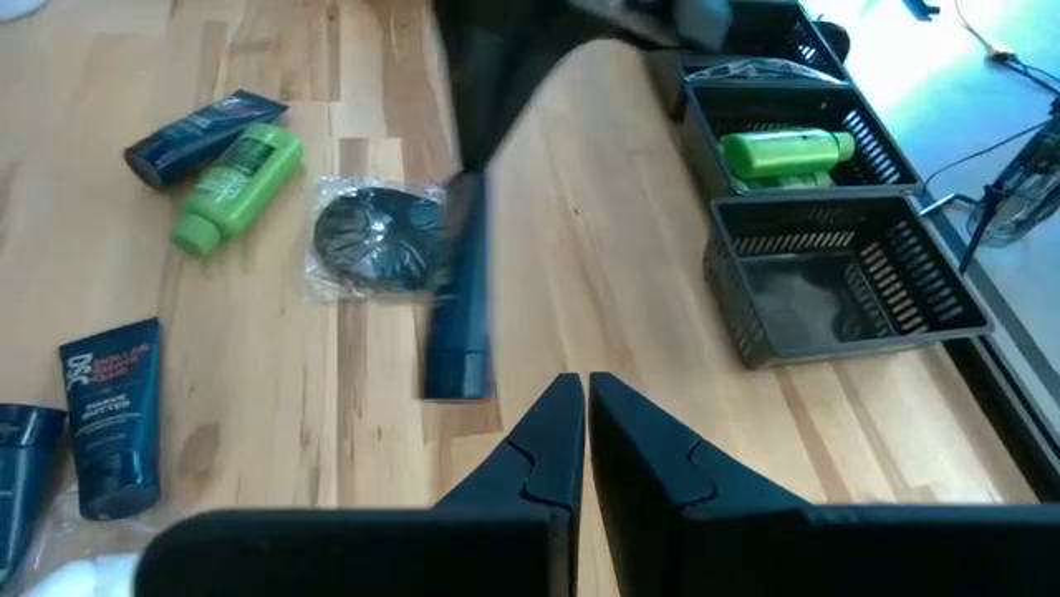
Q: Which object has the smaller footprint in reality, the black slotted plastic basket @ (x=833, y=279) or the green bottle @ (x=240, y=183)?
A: The green bottle
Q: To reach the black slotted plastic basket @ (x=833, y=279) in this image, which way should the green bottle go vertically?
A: Down
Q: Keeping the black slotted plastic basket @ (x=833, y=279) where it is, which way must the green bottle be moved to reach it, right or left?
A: Right
